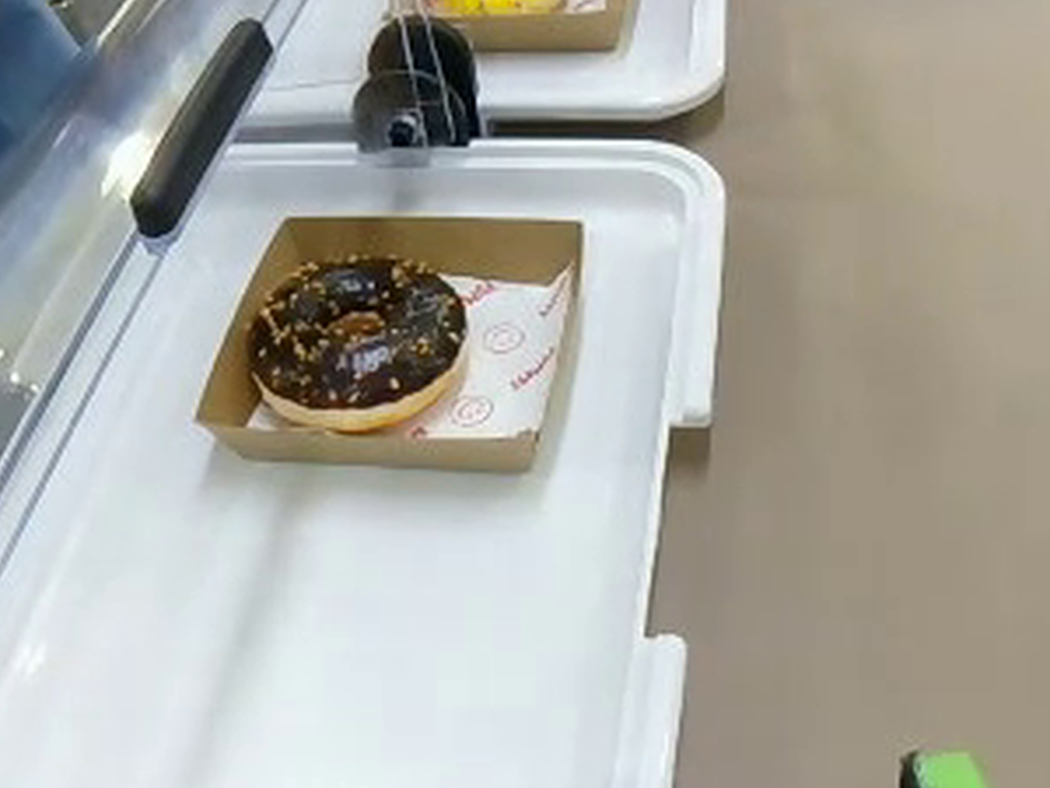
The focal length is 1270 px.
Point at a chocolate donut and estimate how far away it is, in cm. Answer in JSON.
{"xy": [362, 337], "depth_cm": 52.5}
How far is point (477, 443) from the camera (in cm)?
48.1
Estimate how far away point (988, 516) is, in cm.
45.6
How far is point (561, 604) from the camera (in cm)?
45.4
